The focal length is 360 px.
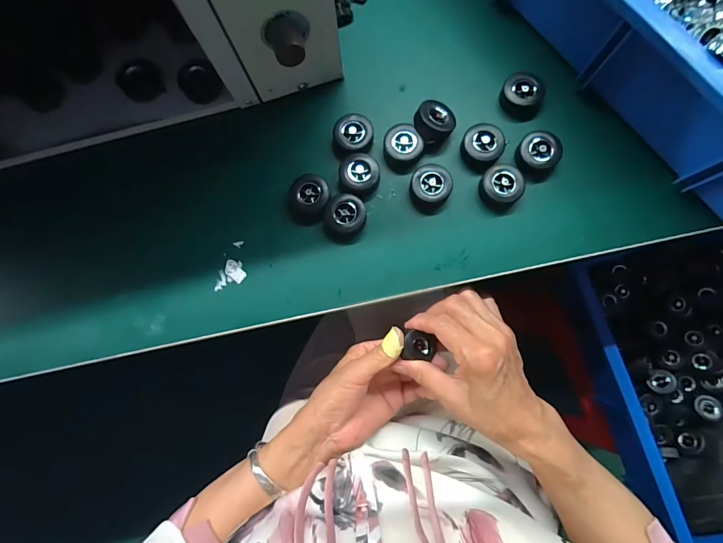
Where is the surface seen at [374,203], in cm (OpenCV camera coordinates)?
(1.3, -6.5, 34.3)

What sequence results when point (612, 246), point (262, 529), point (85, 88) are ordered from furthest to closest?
point (85, 88)
point (612, 246)
point (262, 529)

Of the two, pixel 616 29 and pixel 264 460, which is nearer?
pixel 616 29

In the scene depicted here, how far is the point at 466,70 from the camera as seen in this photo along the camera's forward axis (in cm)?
35.8

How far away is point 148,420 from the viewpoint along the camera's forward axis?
134.4 centimetres

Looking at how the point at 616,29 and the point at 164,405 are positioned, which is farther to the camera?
the point at 164,405

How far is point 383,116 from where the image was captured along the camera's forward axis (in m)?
0.353

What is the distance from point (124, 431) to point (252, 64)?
4.709ft

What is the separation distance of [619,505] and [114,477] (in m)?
1.578

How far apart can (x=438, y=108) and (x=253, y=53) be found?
0.166 metres

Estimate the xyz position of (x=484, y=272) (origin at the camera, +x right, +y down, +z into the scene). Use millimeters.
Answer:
(112, 1, 330)

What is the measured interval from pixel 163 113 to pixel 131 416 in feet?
4.289

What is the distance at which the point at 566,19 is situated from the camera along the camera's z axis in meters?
0.314

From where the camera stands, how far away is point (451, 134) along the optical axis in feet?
1.144

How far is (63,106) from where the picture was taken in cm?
37.0

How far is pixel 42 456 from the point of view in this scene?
1111 millimetres

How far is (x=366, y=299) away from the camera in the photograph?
0.330m

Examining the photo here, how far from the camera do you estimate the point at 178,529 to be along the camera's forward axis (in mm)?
325

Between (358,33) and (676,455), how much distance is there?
69.4 cm

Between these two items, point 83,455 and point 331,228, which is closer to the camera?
point 331,228

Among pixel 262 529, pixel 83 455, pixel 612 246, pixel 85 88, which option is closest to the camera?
pixel 262 529

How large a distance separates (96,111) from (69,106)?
2.9 centimetres

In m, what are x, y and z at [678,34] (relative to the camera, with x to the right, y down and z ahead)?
(0.222, -0.165, 0.253)
